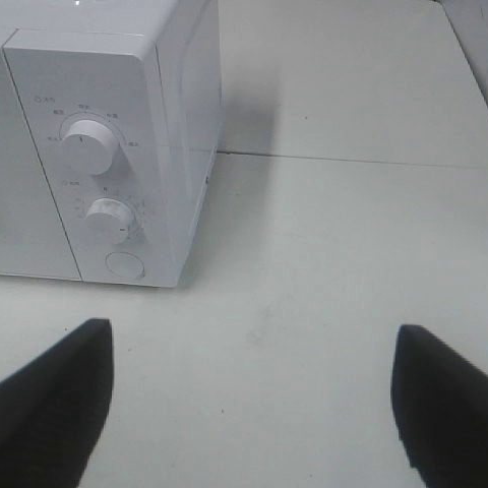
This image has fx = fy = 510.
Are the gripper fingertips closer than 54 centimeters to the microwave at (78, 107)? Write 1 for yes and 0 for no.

1

